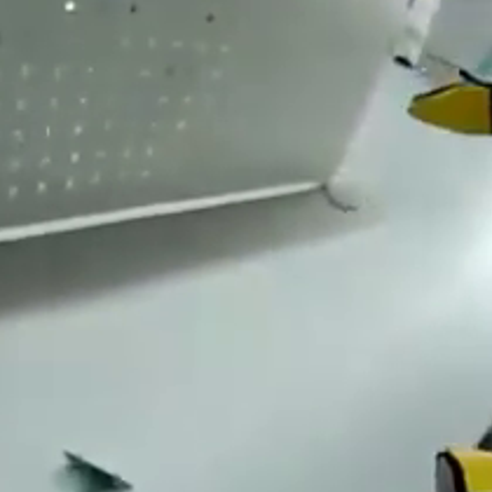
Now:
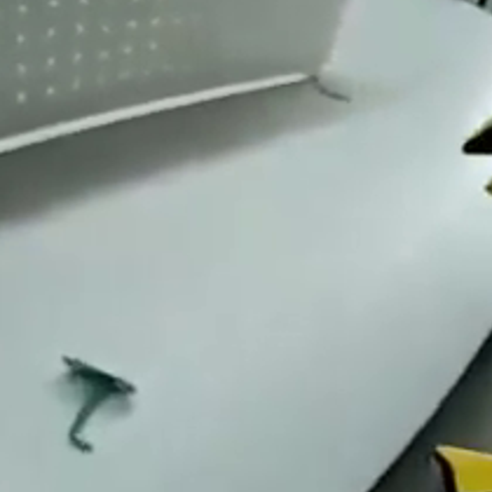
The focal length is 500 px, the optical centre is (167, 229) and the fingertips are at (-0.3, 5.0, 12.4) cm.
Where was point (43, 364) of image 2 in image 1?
[44, 455]
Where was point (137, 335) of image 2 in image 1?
[135, 435]
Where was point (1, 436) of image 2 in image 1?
out of view
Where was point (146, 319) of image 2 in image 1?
[144, 421]
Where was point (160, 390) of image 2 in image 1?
[153, 488]
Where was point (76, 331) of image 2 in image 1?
[76, 426]
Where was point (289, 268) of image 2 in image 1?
[285, 378]
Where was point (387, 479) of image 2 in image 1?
out of view
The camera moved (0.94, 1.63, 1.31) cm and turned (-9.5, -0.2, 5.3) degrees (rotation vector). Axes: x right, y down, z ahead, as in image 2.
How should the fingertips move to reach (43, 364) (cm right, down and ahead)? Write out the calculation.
Match in image 1: (44, 455)
Lens distortion: too large to triangulate
Estimated depth: about 27.8 cm
Right of the camera: about -7.2 cm
Down from the camera: about 7.9 cm
Offset = (right, down, depth) - fingertips = (-7.2, 7.9, 27.8) - (-0.3, 5.0, 12.4) = (-6.9, 2.9, 15.4) cm
Between the fingers? no
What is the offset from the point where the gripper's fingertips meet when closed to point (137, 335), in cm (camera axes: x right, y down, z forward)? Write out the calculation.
Match in image 1: (135, 435)
Lens distortion: large, but it has little effect on this depth
Corrected for the turn = (135, 435) rotated by (9.5, 0.2, -5.3) degrees = (153, 345)
Parallax in x = 153 - 137 = 16 px
Pixels from centre = 153 - 167 = -14 px
Depth = (focal length * move right - pixels from centre * move ahead) / parallax = (500 * 0.94 - (-14) * 1.31) / 16 = (470 - (-18.34)) / 16 = 488.34 / 16 = 30.5 cm
Right of the camera = (x - centre x) * depth / focal length = (137 - 167) * 30.5 / 500 = -1.8 cm
Down from the camera = (y - centre y) * depth / focal length = (335 - 229) * 30.5 / 500 = 6.5 cm
Offset = (right, down, depth) - fingertips = (-1.8, 6.5, 30.5) - (-0.3, 5.0, 12.4) = (-1.5, 1.5, 18.1) cm
Between the fingers? no
